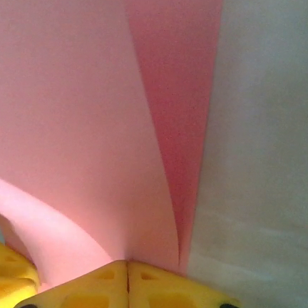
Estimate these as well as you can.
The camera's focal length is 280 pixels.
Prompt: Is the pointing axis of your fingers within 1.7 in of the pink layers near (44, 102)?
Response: No

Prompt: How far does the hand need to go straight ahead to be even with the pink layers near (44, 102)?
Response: ~0.7 in

